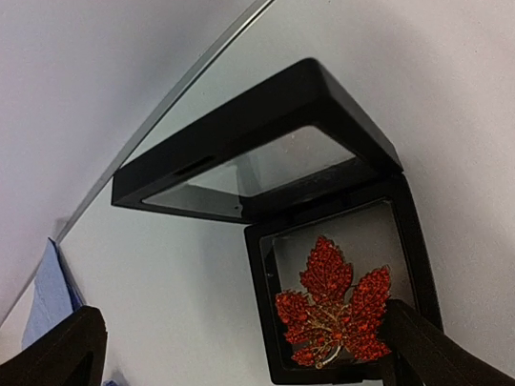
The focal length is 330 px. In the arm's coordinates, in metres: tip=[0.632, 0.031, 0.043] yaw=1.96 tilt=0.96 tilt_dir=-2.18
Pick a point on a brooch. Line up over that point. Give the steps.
Brooch: at (334, 309)
Where the gripper would land: (284, 315)
Offset right in the image ~ 0.020 m
Offset up in the image ~ 0.003 m
Image right, in the arm's axes = (cos(yaw), sin(yaw)) = (cos(1.96), sin(1.96)) = (-0.379, 0.925)
Image up, in the arm's axes = (-sin(yaw), cos(yaw)) = (-0.925, -0.379)
Move = offset right * image right + offset up * image up = 0.020 * (-0.379, 0.925) + 0.003 * (-0.925, -0.379) = (-0.010, 0.017) m
New position = tip + move = (0.632, 0.031) + (-0.010, 0.017) = (0.622, 0.048) m
Distance to move = sqrt((-0.010)**2 + 0.017**2) = 0.01972 m
Lined up already (within 0.02 m)? 0.01972 < 0.02, so yes
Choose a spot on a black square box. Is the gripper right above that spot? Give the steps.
Black square box: at (230, 154)
Where the gripper would land: (284, 315)
Offset right in the image ~ 0.022 m (measured parallel to the ground, though from here the point appears left of the landing spot)
Offset up in the image ~ 0.045 m
Image right, in the arm's axes = (cos(yaw), sin(yaw)) = (cos(1.96), sin(1.96)) = (-0.379, 0.925)
Image up, in the arm's axes = (-sin(yaw), cos(yaw)) = (-0.925, -0.379)
Move = offset right * image right + offset up * image up = 0.022 * (-0.379, 0.925) + 0.045 * (-0.925, -0.379) = (-0.050, 0.003) m
New position = tip + move = (0.632, 0.031) + (-0.050, 0.003) = (0.582, 0.034) m
Distance to move = sqrt((-0.050)**2 + 0.003**2) = 0.050 m
Lined up (within 0.02 m)? 0.050 >= 0.02, so no
